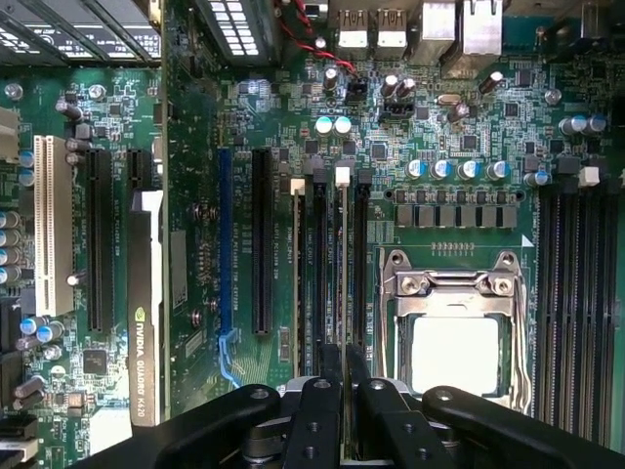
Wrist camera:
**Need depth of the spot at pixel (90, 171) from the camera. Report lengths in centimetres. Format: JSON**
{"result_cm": 18.4}

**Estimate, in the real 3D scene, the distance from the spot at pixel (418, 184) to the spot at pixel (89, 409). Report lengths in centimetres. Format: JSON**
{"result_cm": 20.5}

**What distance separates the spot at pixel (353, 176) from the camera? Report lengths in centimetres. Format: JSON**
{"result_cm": 18.9}

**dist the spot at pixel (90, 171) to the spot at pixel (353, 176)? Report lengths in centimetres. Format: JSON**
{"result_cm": 12.7}

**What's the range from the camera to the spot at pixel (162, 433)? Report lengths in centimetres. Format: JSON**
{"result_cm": 8.3}

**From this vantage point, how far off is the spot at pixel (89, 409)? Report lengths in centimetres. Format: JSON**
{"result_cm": 19.7}

